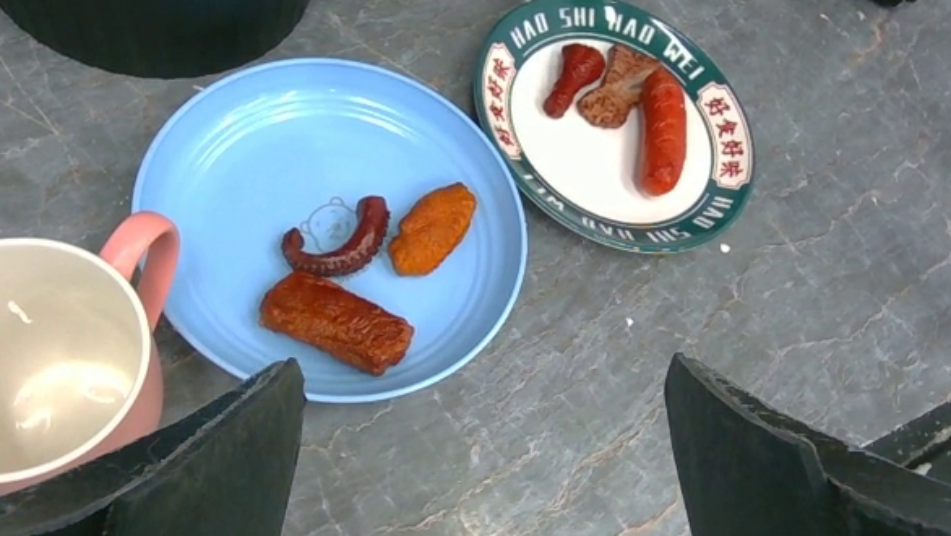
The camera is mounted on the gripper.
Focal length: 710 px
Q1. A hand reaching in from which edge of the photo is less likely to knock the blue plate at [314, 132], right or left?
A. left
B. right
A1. B

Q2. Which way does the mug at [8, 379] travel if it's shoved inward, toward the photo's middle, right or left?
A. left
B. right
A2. B

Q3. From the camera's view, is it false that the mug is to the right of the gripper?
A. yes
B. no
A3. A

